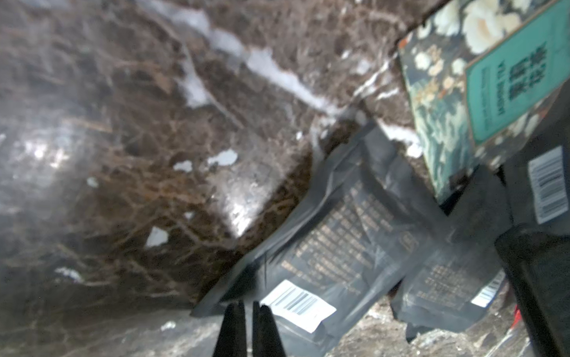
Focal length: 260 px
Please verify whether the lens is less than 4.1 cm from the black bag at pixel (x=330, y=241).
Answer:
no
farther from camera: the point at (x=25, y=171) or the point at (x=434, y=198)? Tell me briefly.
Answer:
Farther: the point at (x=434, y=198)
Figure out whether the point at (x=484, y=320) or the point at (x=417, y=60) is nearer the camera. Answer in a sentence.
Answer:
The point at (x=417, y=60) is in front.
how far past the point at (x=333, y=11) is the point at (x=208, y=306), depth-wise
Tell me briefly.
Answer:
2.1 cm behind.
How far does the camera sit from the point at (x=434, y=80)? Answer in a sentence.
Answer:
That's 9.5 cm.
